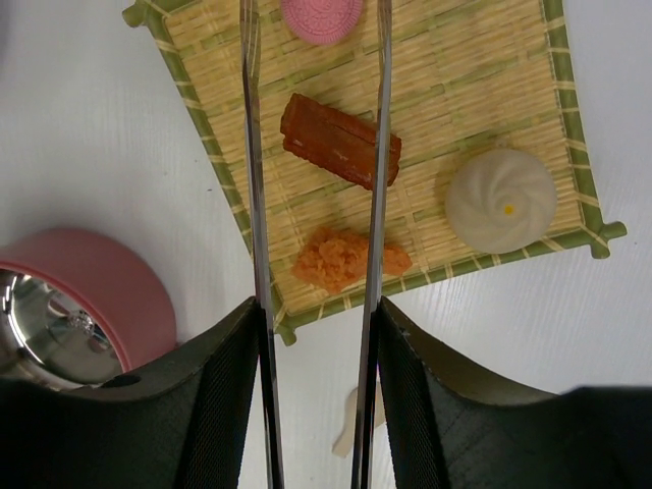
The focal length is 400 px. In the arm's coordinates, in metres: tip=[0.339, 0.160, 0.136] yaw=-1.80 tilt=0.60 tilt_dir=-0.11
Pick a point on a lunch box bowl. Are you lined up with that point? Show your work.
Lunch box bowl: at (97, 290)
Where the gripper would land if it went straight down: (329, 246)
Error right in the picture ≈ -0.137 m
Error up in the picture ≈ -0.031 m
Picture right, in the arm's axes = (cos(yaw), sin(yaw)) = (cos(-1.80), sin(-1.80)) = (-0.227, -0.974)
Picture up, in the arm's axes = (-sin(yaw), cos(yaw)) = (0.974, -0.227)
Move = error right × picture right + error up × picture up = -0.137 × (-0.227, -0.974) + (-0.031) × (0.974, -0.227) = (0.001, 0.140) m
New position = tip + move = (0.339, 0.160) + (0.001, 0.140) = (0.340, 0.300) m
Distance to move = √(0.001² + 0.140²) = 0.140 m
Lined up (within 0.02 m)? 0.140 ≥ 0.02, so no
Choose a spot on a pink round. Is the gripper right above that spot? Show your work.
Pink round: at (321, 15)
Where the gripper would land if it went straight down: (329, 246)
Error right in the picture ≈ -0.007 m
Error up in the picture ≈ 0.122 m
Picture right, in the arm's axes = (cos(yaw), sin(yaw)) = (cos(-1.80), sin(-1.80)) = (-0.227, -0.974)
Picture up, in the arm's axes = (-sin(yaw), cos(yaw)) = (0.974, -0.227)
Move = error right × picture right + error up × picture up = -0.007 × (-0.227, -0.974) + 0.122 × (0.974, -0.227) = (0.120, -0.021) m
New position = tip + move = (0.339, 0.160) + (0.120, -0.021) = (0.459, 0.139) m
Distance to move = √(0.120² + (-0.021)²) = 0.122 m
Lined up (within 0.02 m)? 0.122 ≥ 0.02, so no
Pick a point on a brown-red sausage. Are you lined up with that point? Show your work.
Brown-red sausage: at (331, 138)
Where the gripper would land if it went straight down: (329, 246)
Error right in the picture ≈ 0.000 m
Error up in the picture ≈ 0.057 m
Picture right, in the arm's axes = (cos(yaw), sin(yaw)) = (cos(-1.80), sin(-1.80)) = (-0.227, -0.974)
Picture up, in the arm's axes = (-sin(yaw), cos(yaw)) = (0.974, -0.227)
Move = error right × picture right + error up × picture up = 0.000 × (-0.227, -0.974) + 0.057 × (0.974, -0.227) = (0.056, -0.013) m
New position = tip + move = (0.339, 0.160) + (0.056, -0.013) = (0.395, 0.147) m
Distance to move = √(0.056² + (-0.013)²) = 0.057 m
Lined up (within 0.02 m)? 0.057 ≥ 0.02, so no
